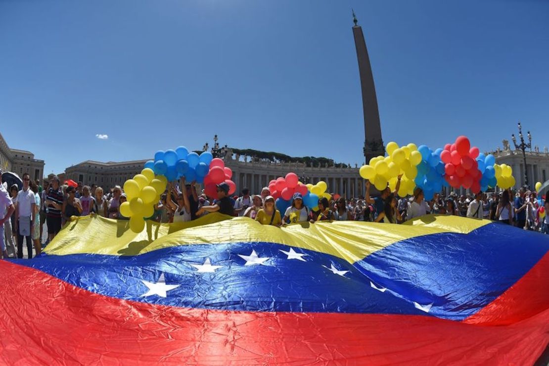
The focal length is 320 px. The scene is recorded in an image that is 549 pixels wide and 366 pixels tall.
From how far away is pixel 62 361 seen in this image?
1619 mm

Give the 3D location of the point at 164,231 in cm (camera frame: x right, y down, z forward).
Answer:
(-165, 72, 473)

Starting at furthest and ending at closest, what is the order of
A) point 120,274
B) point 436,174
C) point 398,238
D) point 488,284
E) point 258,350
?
point 436,174, point 398,238, point 488,284, point 120,274, point 258,350

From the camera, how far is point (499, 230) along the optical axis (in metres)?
4.94

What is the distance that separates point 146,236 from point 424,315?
3.77 metres

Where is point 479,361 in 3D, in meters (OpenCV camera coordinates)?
(1.21, 1.06, 1.87)

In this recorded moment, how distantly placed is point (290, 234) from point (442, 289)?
180 centimetres

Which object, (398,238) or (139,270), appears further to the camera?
(398,238)

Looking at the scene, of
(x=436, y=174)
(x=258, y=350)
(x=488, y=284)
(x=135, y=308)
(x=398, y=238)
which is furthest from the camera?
(x=436, y=174)

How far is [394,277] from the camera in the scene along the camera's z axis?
3.62 metres

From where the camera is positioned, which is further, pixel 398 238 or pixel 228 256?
pixel 398 238

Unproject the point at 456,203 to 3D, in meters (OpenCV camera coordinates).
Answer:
(8.17, 0.93, 14.13)

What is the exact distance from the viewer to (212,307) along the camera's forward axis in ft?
7.21

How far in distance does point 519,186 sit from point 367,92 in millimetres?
58063

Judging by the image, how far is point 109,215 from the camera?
6.92 m

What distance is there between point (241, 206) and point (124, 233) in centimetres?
479

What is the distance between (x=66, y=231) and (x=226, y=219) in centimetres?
314

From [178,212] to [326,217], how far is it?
304 cm

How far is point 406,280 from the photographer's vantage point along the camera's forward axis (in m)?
3.55

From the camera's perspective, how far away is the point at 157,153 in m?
5.52

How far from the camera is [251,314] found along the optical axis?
2.12 meters

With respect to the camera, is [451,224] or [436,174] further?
[436,174]

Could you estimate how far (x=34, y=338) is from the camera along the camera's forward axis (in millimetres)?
1825
